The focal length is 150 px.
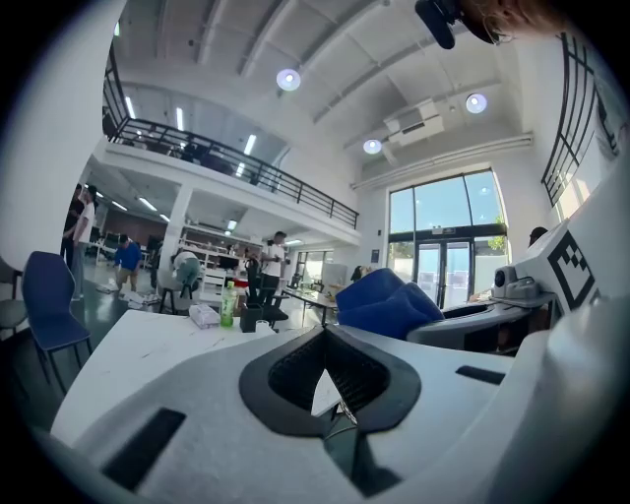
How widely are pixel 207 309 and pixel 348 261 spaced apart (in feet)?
17.361

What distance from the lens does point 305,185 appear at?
14.024 feet

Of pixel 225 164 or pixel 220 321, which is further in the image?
pixel 225 164

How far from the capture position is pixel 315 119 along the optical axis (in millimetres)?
4125

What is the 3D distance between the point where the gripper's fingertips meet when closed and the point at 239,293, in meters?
3.546

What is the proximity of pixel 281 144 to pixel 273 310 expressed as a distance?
18.016ft

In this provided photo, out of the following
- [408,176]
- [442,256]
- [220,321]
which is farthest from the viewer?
[408,176]

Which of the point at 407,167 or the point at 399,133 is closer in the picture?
the point at 399,133

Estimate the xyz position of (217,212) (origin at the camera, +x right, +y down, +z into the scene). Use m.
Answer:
(-3.257, -1.250, 4.086)

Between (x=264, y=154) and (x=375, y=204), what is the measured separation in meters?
4.826

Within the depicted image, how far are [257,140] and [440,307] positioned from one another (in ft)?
25.983

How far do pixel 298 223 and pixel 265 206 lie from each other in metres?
1.030

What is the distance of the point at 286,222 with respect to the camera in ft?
14.389

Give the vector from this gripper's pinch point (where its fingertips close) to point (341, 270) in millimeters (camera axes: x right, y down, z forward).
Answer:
(769, 641, 5376)

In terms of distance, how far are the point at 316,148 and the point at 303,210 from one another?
2.471m

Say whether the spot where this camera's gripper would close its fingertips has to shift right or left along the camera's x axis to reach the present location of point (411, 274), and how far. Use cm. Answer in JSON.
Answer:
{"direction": "right", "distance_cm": 270.7}

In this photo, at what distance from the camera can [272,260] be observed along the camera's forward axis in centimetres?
267.7

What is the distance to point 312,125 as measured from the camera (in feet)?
13.856

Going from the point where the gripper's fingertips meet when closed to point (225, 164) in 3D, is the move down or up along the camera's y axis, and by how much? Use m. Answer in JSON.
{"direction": "up", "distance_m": 2.193}

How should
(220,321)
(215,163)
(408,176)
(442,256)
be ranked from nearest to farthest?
(220,321) → (215,163) → (442,256) → (408,176)

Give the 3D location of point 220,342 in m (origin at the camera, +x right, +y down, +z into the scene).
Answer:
(-0.388, 0.351, 0.462)

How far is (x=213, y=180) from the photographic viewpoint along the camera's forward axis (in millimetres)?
2572

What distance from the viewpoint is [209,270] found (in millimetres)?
2147

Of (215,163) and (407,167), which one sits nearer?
(215,163)

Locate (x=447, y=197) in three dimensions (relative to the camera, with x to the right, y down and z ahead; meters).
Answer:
(3.772, -1.615, 3.493)

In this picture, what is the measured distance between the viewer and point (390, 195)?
5061 mm

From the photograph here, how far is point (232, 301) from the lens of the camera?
0.625 meters
